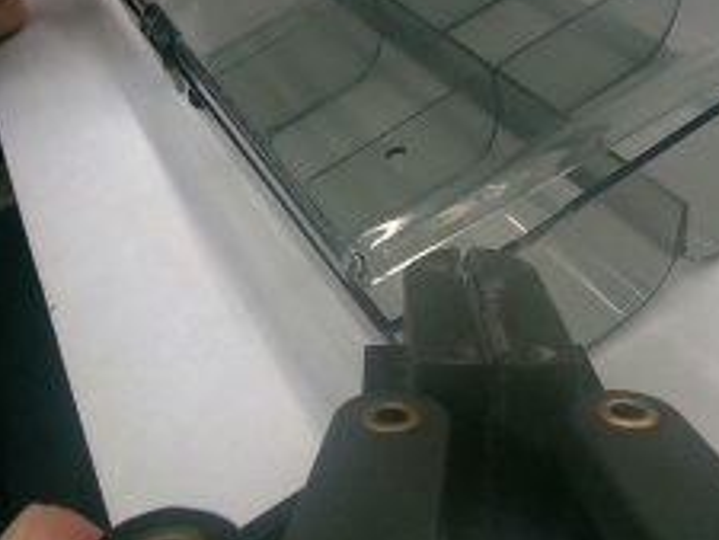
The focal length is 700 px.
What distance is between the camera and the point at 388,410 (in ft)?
0.246

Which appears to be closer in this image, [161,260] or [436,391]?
[436,391]

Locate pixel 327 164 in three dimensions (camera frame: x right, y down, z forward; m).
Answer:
(-0.008, -0.029, 0.197)

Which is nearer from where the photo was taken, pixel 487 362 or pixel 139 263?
pixel 487 362

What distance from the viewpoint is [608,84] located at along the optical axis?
18.4 cm

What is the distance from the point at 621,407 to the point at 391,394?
0.025m

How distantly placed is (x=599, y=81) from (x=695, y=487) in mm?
150

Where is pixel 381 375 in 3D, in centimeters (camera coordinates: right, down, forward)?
(0.3, 1.4, 9.0)

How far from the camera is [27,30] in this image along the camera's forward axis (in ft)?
1.031

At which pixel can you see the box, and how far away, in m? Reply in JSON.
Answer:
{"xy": [570, 75], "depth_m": 0.191}

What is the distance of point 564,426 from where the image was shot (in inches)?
2.86

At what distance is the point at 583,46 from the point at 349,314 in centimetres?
10.5

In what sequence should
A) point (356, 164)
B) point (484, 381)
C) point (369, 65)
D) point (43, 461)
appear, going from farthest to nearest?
point (43, 461)
point (369, 65)
point (356, 164)
point (484, 381)

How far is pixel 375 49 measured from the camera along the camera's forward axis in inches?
8.90

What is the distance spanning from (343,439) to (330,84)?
0.168 metres

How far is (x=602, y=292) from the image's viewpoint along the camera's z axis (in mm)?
145

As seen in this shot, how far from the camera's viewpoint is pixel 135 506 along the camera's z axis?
14.7 centimetres

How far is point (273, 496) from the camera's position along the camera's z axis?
0.139m
